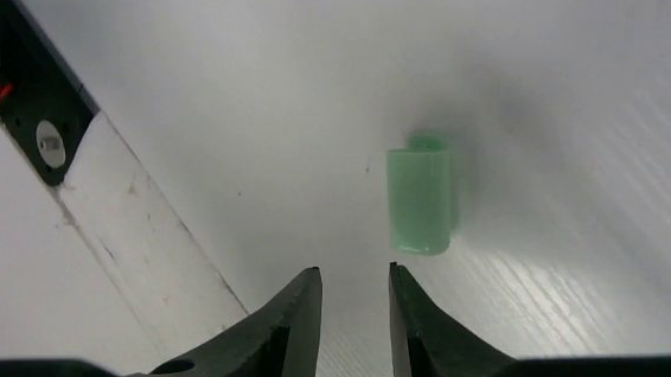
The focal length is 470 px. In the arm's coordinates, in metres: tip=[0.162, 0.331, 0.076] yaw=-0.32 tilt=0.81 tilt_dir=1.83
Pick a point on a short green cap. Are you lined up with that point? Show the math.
Short green cap: at (419, 202)
Spot straight below the gripper: (404, 246)
Offset right in the picture ≈ 0.007 m
Offset up in the picture ≈ 0.018 m
Picture right, in the arm's axes = (cos(yaw), sin(yaw)) = (cos(-0.32), sin(-0.32)) = (0.949, -0.315)
Picture up, in the arm's axes = (-sin(yaw), cos(yaw)) = (0.315, 0.949)
Move = offset right × picture right + offset up × picture up = 0.007 × (0.949, -0.315) + 0.018 × (0.315, 0.949) = (0.012, 0.015) m
Target = tip + move = (0.162, 0.331) + (0.012, 0.015) = (0.174, 0.346) m
Distance to move = √(0.012² + 0.015²) = 0.019 m
Lined up (within 0.02 m)? 0.019 < 0.02, so yes
